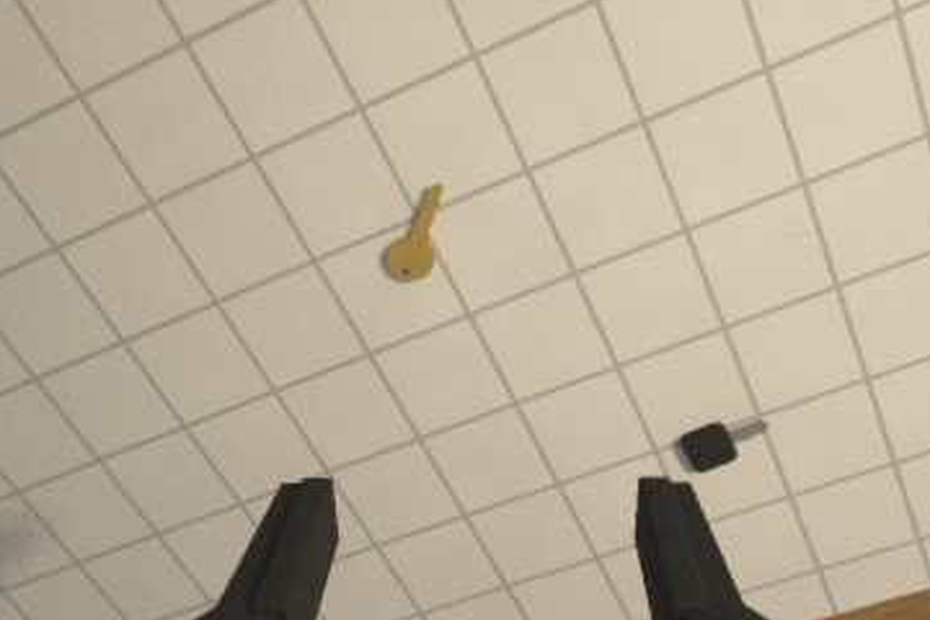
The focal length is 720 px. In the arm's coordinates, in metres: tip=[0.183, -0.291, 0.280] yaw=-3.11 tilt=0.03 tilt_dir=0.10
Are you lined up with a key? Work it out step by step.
Key: pixel (414, 244)
Spot straight below the gripper: (514, 187)
Gap right in the picture ≈ -0.049 m
Gap up in the picture ≈ -0.027 m
Picture right, in the arm's axes = (cos(yaw), sin(yaw)) = (cos(-3.11), sin(-3.11)) = (-1.000, -0.032)
Picture up, in the arm's axes = (-sin(yaw), cos(yaw)) = (0.032, -1.000)
Move = gap right × picture right + gap up × picture up = -0.049 × (-1.000, -0.032) + (-0.027) × (0.032, -1.000) = (0.048, 0.029) m
New position = tip + move = (0.183, -0.291) + (0.048, 0.029) = (0.231, -0.262) m
Distance to move = √(0.048² + 0.029²) = 0.056 m
Lined up (within 0.02 m)? 0.056 ≥ 0.02, so no
